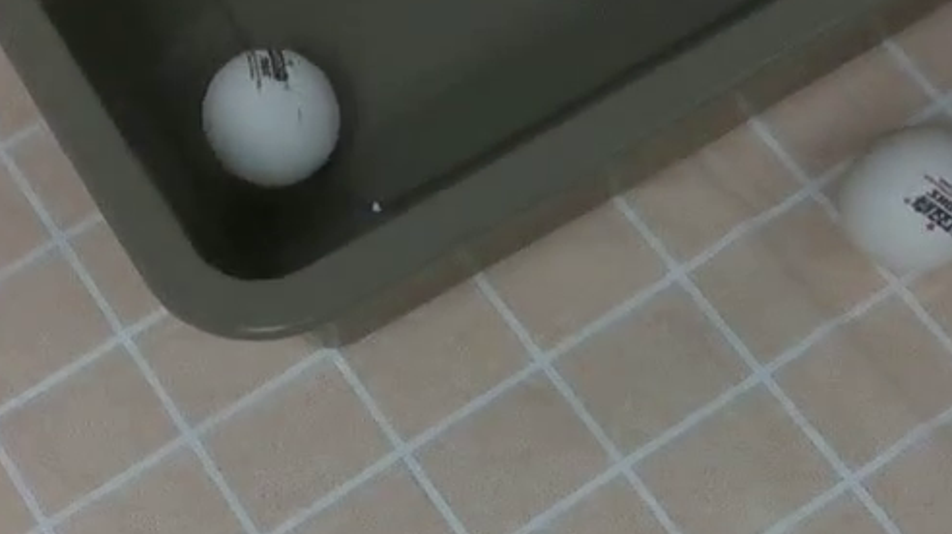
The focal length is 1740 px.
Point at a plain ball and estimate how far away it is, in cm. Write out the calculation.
Pixel: (271, 95)
Opposite edges: (204, 118), (339, 118)
Apparent span = 339 - 204 = 135 px
Physical span ≈ 3.9 cm
Depth = focal length × physical span / apparent span = 1740 × 3.9 / 135 = 50.3 cm
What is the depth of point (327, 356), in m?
0.50
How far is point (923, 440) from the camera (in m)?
0.48
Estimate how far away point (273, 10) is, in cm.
55.0
